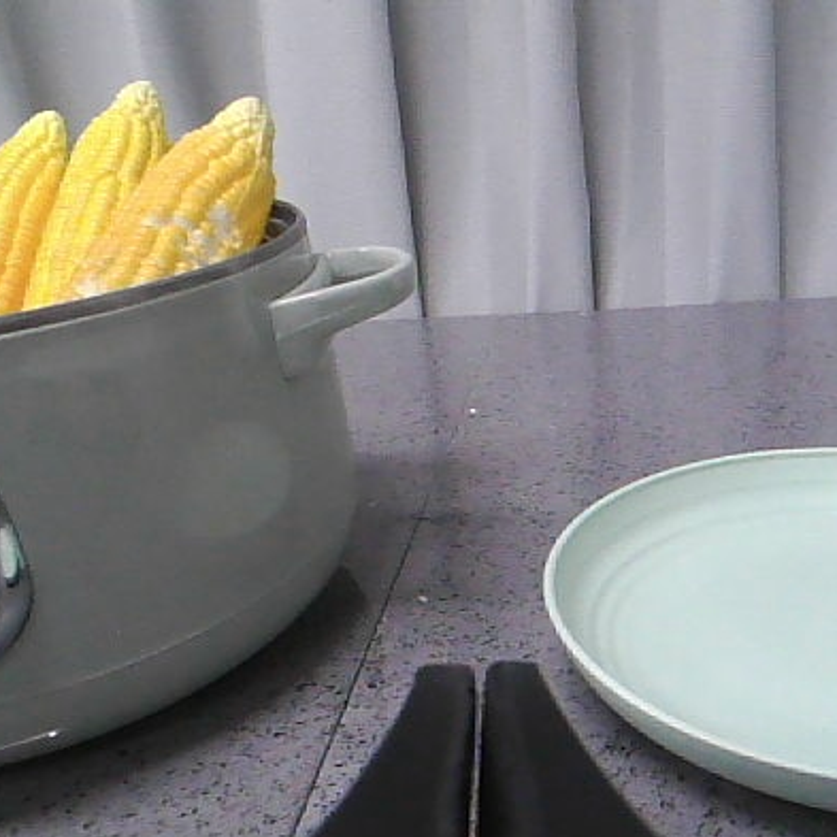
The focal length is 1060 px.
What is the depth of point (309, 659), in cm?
35.8
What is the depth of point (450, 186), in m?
0.743
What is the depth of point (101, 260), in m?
0.330
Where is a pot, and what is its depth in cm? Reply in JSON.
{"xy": [71, 505], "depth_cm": 27.2}
